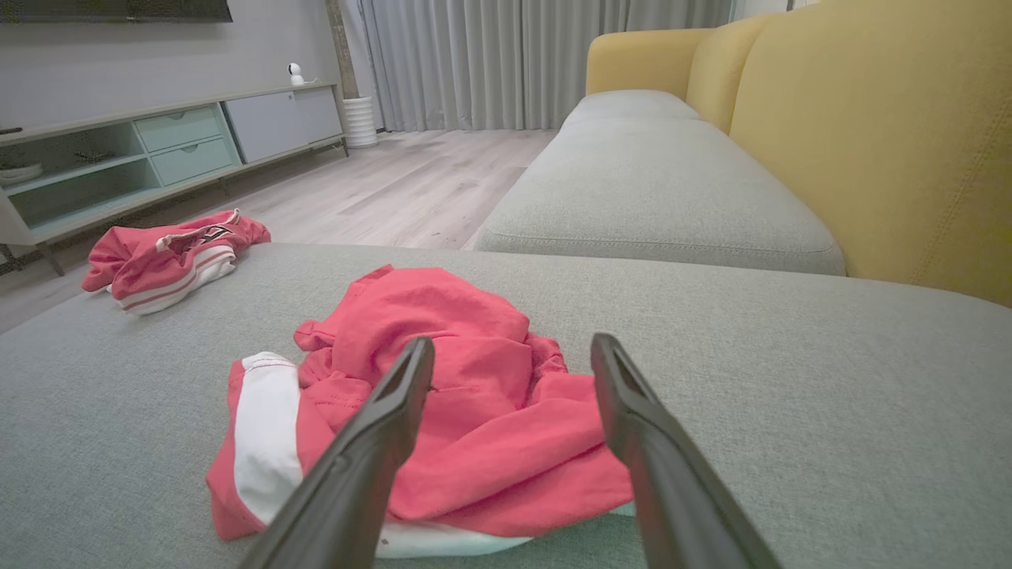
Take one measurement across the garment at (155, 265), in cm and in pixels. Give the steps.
True span ≈ 18.3 cm
Edges: (85, 276), (238, 254)
Apparent span = √((238 − 85)² + (276 − 254)²) = 155 px
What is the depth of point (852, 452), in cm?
20.6
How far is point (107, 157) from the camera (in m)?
1.614
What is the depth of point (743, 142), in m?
1.135
